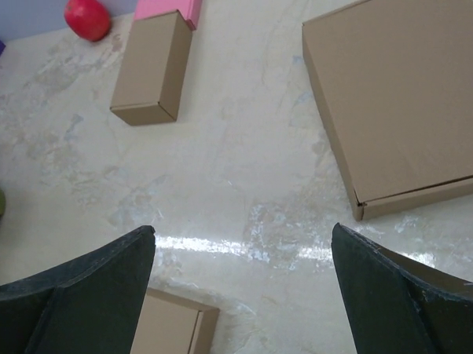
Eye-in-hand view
how far forward must the claw go to be level with the paper box @ <146, 97>
No need to be exact. -> Approximately 33 cm.
left or right of the jaws: the paper box @ <146, 97> -> Left.
